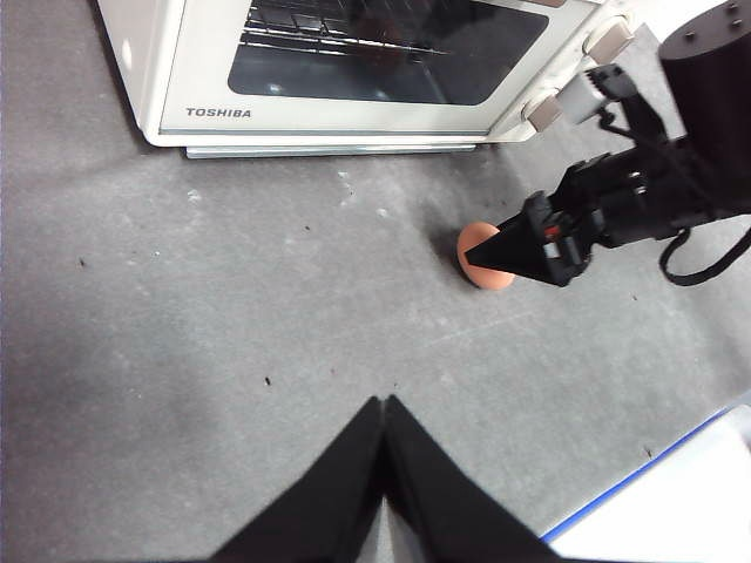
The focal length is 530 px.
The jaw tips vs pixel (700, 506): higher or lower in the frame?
higher
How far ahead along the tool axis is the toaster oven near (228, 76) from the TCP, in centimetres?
22.9 centimetres
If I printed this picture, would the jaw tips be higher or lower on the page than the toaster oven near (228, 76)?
lower
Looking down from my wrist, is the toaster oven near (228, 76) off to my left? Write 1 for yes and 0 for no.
1
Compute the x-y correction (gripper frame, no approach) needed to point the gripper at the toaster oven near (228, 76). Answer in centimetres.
left: 9.2 centimetres, then up: 7.4 centimetres
